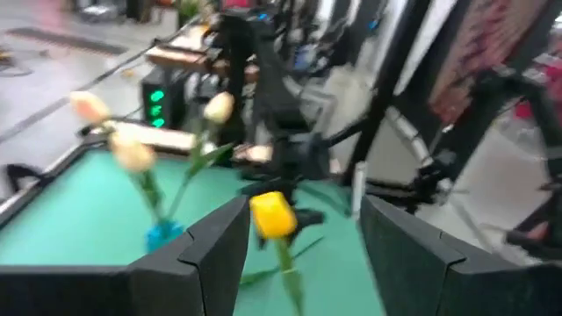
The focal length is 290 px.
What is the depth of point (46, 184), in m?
0.623
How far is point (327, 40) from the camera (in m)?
1.766
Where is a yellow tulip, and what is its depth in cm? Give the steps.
Pixel: (272, 211)
Endpoints: (266, 193), (280, 237)
Size in pixels = sqrt((280 - 266)^2 + (237 - 193)^2) = 46 px
Physical size ≈ 4.5 cm
Depth = focal length * physical size / size in pixels = 290 * 4.5 / 46 = 28.4 cm
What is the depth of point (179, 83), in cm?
217.5
